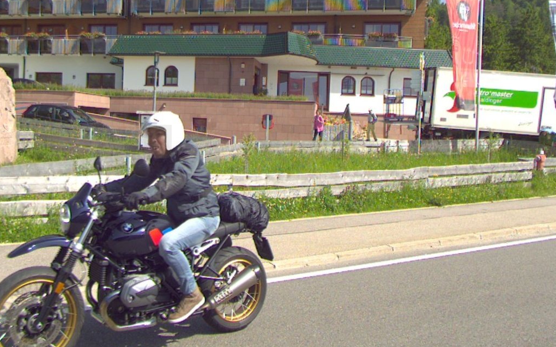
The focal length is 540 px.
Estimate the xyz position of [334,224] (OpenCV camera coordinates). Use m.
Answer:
(0.84, 0.73, 8.40)

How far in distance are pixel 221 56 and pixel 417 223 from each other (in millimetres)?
25156

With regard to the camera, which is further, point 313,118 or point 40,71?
point 40,71

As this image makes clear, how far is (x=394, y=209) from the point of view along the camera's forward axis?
10062 millimetres

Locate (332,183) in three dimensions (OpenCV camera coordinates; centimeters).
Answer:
(97, 16, 1010)

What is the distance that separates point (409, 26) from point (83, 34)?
23.2 m

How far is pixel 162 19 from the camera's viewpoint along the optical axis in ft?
128

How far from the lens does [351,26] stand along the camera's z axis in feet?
123

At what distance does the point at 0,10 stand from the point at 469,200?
3916 centimetres

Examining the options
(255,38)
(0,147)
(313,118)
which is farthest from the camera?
(255,38)

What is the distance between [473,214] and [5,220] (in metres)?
7.80

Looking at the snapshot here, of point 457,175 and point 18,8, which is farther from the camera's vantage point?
point 18,8

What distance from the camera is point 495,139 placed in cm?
2092

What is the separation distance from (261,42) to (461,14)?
14.3 meters

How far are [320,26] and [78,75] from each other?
1883 cm

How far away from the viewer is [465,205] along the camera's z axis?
11047 millimetres

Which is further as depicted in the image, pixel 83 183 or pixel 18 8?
pixel 18 8

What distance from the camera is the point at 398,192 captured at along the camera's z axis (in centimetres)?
1100

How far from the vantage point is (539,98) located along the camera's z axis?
25.4m

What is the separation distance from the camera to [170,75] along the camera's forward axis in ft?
108

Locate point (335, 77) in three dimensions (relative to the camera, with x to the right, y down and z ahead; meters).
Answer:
(3.72, -6.17, 35.83)

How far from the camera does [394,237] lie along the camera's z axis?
305 inches

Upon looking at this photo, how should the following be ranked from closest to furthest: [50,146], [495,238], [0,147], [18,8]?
[495,238], [0,147], [50,146], [18,8]
